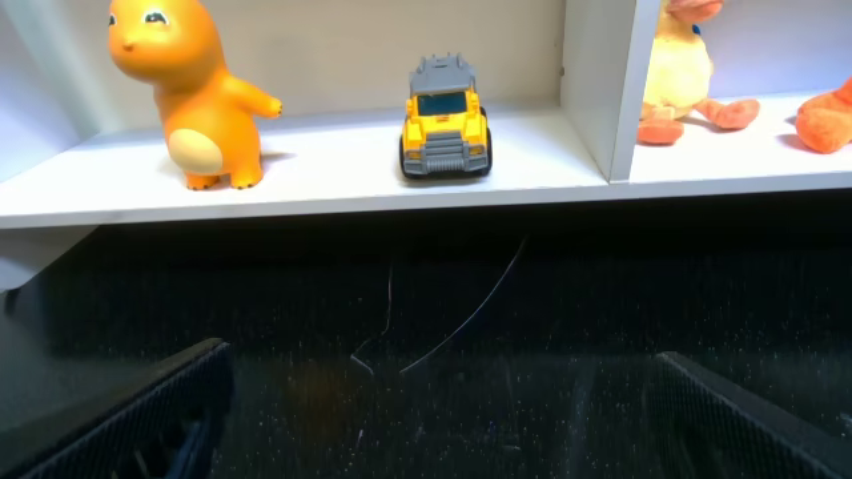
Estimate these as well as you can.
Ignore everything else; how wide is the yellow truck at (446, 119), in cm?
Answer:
Something like 5.4 centimeters.
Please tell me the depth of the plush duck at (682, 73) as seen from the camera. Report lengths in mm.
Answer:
317 millimeters from the camera.
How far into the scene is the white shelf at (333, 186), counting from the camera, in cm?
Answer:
Around 32.0 centimeters.
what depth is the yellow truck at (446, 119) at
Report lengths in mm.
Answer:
The depth is 283 millimeters.
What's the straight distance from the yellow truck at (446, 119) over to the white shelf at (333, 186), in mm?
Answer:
My estimate is 98 millimeters.
